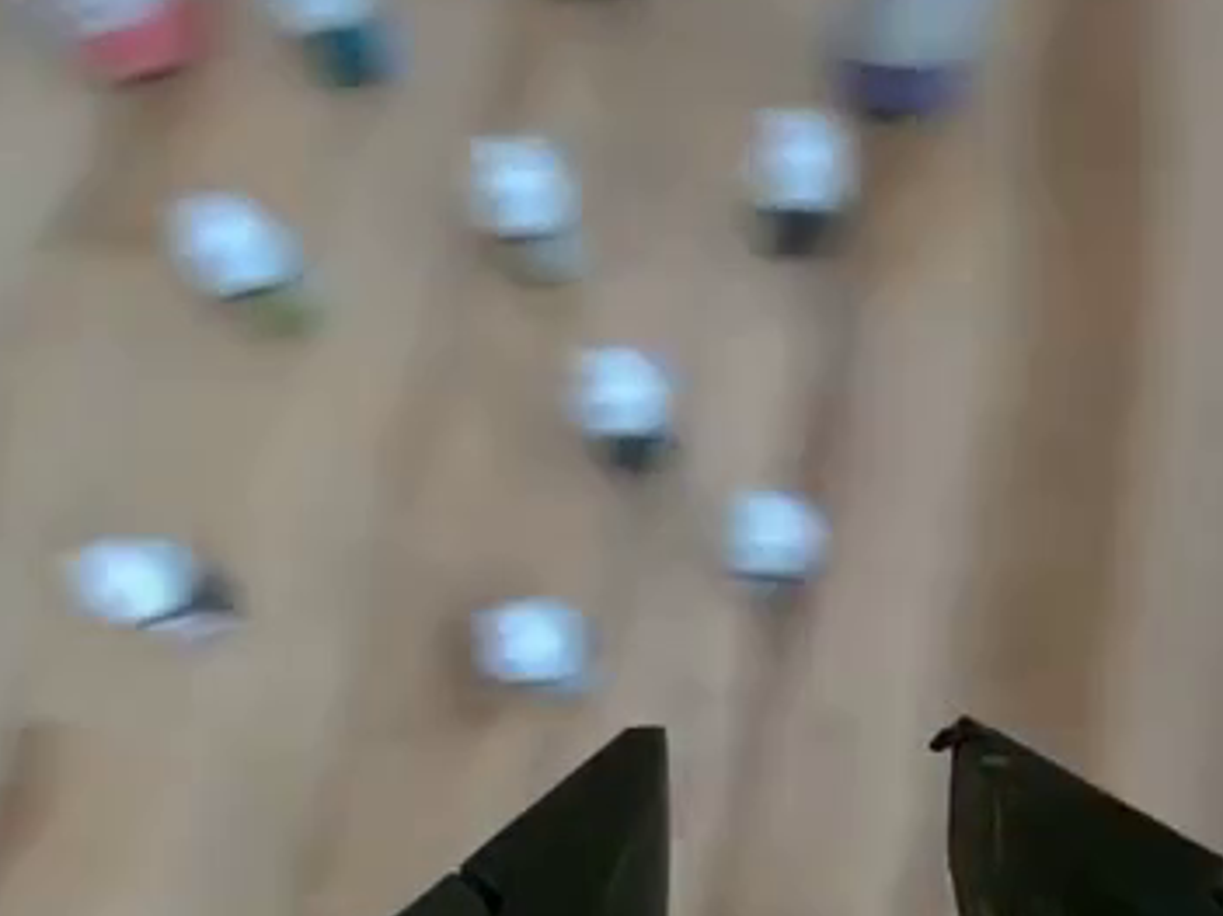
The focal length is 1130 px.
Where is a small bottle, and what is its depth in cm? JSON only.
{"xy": [318, 5], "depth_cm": 28.8}
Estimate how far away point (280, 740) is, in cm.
27.3
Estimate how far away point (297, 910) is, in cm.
26.3
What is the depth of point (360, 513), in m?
0.287
